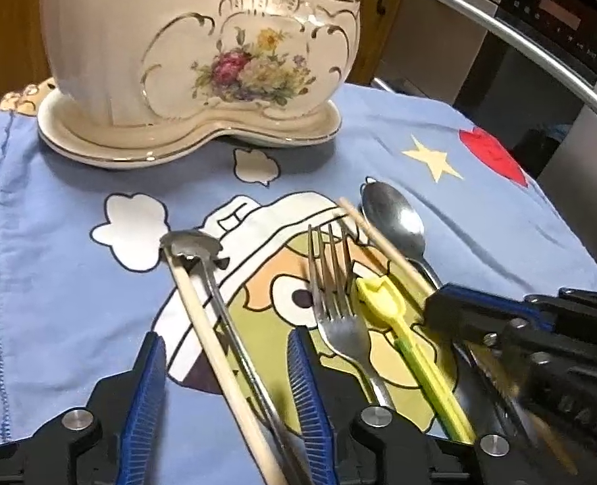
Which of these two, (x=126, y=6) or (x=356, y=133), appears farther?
(x=356, y=133)

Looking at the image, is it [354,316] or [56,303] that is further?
[354,316]

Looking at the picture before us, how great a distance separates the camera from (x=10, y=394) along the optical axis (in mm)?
105

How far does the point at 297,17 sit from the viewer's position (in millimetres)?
173

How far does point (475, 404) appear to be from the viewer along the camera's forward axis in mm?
168

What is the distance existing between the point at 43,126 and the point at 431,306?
0.21m

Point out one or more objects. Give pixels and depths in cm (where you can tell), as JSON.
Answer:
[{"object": "oven", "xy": [558, 31]}, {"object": "blue cartoon cloth", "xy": [58, 281], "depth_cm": 14.2}, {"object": "cream ceramic utensil holder", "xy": [163, 25], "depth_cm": 13.4}, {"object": "small metal spoon", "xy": [189, 245], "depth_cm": 17.5}]

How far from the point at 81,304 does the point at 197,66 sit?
0.11 meters

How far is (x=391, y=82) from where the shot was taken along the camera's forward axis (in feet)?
2.37

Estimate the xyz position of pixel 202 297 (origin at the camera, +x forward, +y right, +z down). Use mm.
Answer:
(163, -39, 23)

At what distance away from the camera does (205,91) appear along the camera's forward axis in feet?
0.59

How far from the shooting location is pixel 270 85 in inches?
7.72

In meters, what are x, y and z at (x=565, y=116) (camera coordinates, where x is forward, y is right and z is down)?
(0.450, 0.375, -0.167)

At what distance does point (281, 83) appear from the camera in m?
0.20

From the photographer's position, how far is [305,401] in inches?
3.84

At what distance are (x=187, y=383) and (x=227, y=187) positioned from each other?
0.367ft

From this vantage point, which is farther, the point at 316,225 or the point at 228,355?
the point at 316,225

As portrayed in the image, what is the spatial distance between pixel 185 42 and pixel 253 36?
0.04 metres
